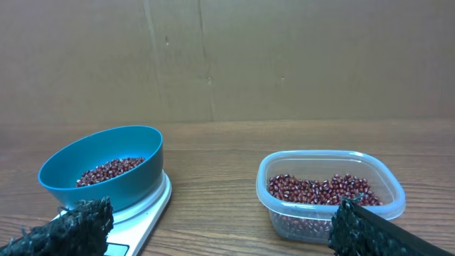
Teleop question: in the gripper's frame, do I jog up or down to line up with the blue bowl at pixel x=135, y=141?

down

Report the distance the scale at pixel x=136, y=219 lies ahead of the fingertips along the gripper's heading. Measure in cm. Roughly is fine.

16 cm

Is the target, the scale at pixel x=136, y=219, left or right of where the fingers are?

left

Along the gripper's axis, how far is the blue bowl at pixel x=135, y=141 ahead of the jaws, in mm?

290 mm

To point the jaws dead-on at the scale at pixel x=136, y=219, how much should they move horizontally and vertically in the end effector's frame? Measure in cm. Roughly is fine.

left 12 cm / down 17 cm

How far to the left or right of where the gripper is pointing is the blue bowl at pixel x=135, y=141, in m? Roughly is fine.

left 0.16 m

